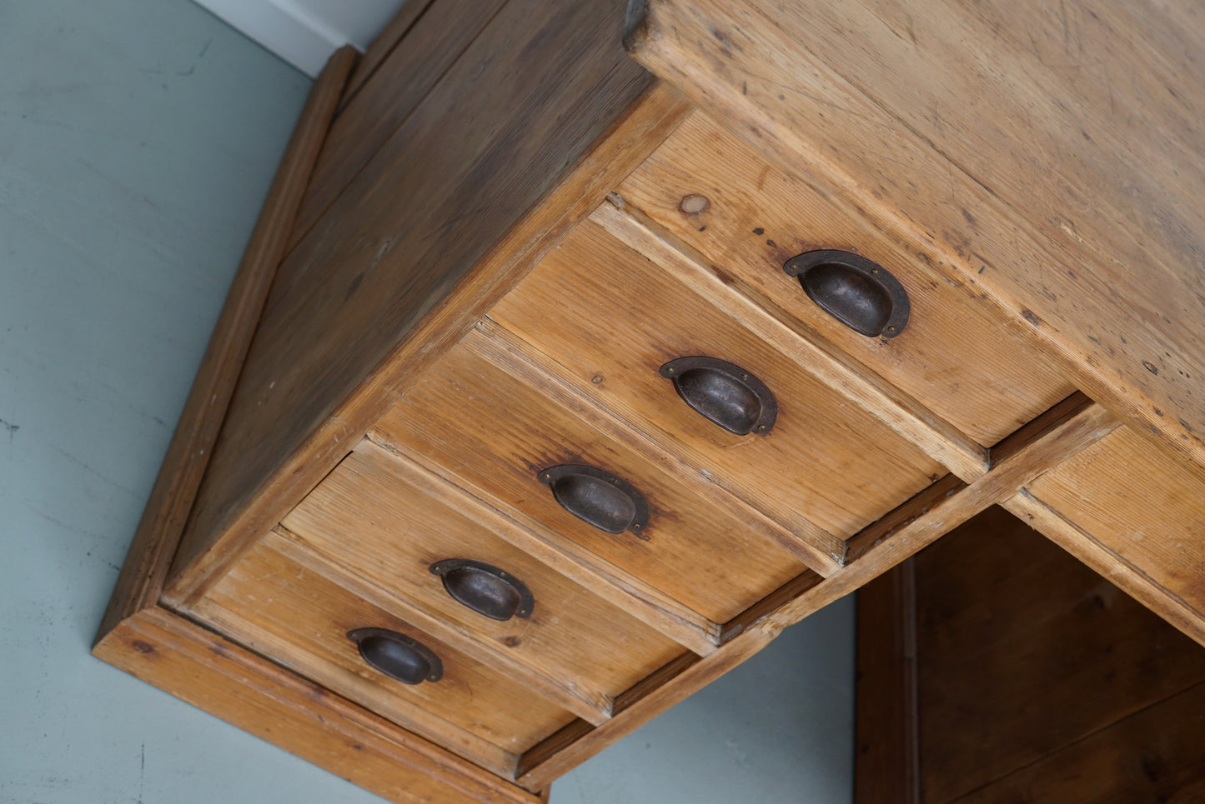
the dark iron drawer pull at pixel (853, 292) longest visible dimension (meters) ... 0.1
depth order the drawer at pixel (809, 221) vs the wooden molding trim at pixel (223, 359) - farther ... wooden molding trim
